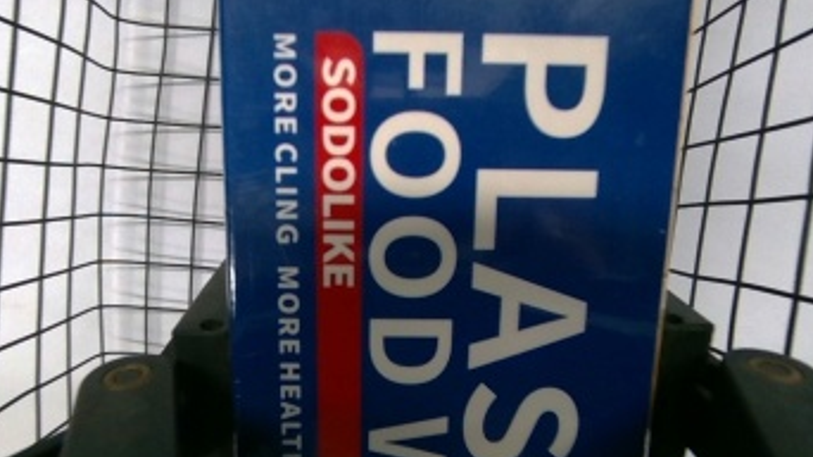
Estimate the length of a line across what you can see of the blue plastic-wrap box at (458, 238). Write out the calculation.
Real size: about 4.5 cm
Edge pixels: (229, 238), (669, 238)
Apparent size = 669 - 229 = 440 px
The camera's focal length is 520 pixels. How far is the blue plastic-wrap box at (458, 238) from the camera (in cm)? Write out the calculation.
Distance = focal length * real size / apparent size = 520 * 4.5 / 440 = 5.3 cm
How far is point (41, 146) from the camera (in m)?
0.153
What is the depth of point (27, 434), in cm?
16.0
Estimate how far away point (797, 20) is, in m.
0.122
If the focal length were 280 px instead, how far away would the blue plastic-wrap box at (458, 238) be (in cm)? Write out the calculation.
Distance = focal length * real size / apparent size = 280 * 4.5 / 440 = 2.9 cm
